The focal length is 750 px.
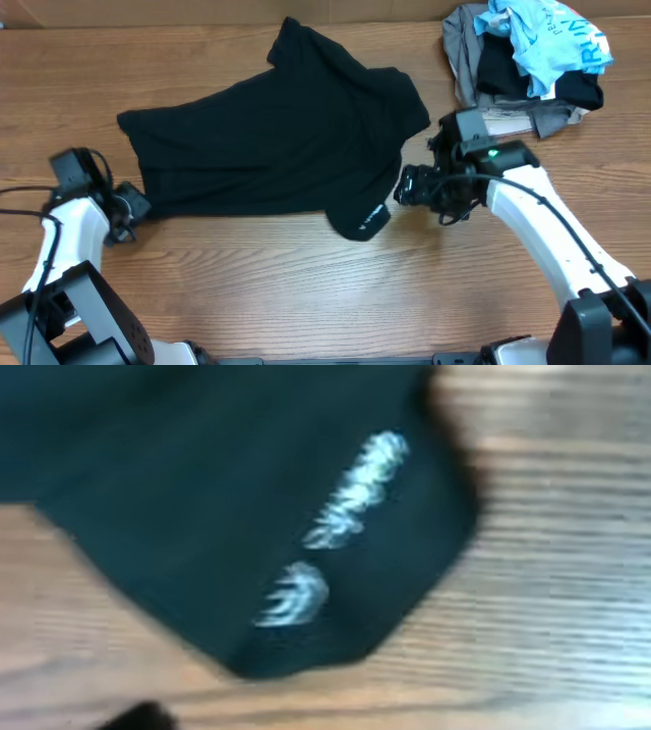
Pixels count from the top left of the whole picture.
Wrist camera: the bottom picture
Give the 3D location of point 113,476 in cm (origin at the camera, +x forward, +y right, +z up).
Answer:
(25.0, -6.5, 2.3)

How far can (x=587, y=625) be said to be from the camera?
0.190 metres

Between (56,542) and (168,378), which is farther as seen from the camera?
(56,542)

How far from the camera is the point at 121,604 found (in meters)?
0.280

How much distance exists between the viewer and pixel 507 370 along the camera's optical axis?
173mm

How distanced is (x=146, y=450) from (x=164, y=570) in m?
0.039

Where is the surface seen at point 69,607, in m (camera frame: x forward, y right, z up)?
(0.295, -0.090, -0.020)

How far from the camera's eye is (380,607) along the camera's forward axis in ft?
0.720

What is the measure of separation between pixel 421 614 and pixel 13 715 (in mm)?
204

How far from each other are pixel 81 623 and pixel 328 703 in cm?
10.2

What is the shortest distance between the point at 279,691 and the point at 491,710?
2.93 inches

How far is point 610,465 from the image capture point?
0.169 m

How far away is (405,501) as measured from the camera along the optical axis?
19.8 centimetres

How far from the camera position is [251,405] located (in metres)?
0.213

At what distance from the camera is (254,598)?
0.778 ft

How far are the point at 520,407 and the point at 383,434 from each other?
0.123 ft

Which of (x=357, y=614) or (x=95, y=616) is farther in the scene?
(x=95, y=616)

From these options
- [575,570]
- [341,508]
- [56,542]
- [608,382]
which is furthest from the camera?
[56,542]

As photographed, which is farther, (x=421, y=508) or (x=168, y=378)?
(x=168, y=378)

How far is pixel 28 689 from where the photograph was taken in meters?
0.330

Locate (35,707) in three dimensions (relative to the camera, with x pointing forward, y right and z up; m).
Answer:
(0.333, -0.113, -0.063)

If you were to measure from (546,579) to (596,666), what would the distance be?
1.10 inches

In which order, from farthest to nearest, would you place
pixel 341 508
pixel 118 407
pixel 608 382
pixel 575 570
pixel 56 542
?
pixel 56 542
pixel 118 407
pixel 341 508
pixel 575 570
pixel 608 382
